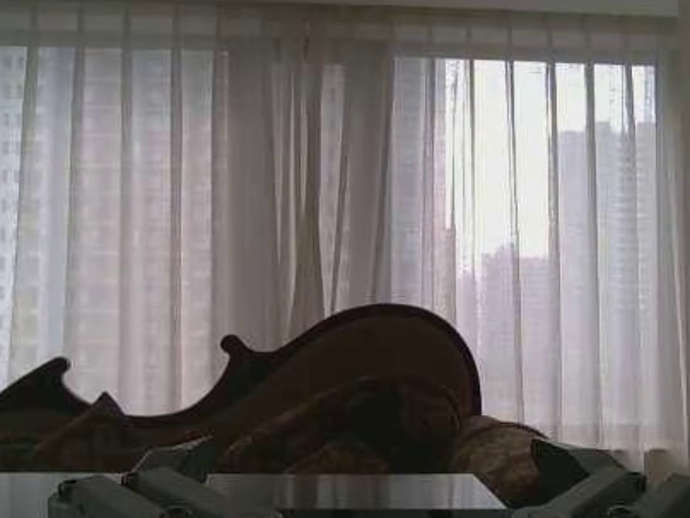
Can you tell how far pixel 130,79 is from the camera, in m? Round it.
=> 2.81 m
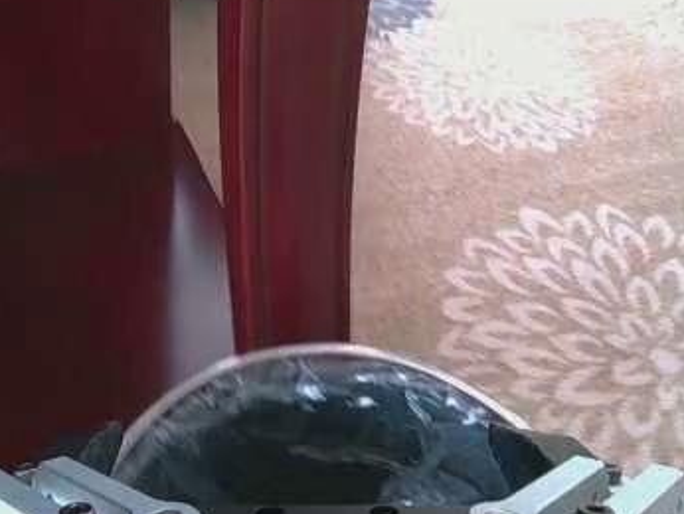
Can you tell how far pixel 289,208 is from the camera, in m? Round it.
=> 0.42 m
